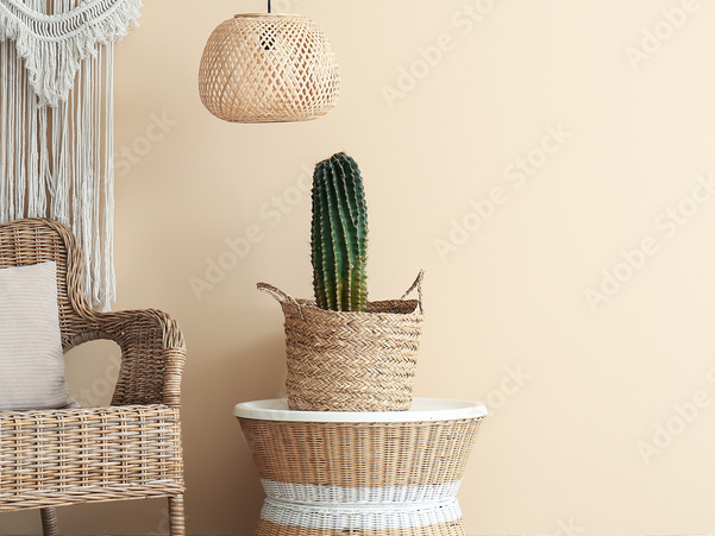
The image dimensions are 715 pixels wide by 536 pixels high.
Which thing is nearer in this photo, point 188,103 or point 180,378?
point 180,378

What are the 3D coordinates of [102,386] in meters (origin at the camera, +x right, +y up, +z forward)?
(-0.70, -0.33, 2.85)

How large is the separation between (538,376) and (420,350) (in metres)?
0.33

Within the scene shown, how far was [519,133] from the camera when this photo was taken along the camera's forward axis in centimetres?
286

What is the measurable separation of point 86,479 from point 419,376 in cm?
100

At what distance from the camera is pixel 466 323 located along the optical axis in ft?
9.38

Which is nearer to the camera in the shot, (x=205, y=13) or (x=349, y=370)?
(x=349, y=370)

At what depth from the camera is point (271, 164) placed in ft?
9.39

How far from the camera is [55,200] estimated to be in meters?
2.82

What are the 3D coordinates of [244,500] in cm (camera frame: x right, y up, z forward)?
(-31, -64, 286)

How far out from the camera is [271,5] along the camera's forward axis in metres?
2.86

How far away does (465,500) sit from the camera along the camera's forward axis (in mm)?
2849

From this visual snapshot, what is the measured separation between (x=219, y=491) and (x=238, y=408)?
479mm

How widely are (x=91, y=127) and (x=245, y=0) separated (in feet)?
1.81

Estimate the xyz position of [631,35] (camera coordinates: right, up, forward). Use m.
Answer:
(0.76, 0.65, 2.84)

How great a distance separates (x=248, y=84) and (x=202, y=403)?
914mm

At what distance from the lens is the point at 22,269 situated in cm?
264

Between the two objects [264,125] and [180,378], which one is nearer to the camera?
[180,378]

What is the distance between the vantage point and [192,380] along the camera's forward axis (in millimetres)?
2855

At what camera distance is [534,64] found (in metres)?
2.85

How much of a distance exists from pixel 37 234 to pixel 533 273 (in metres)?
1.35
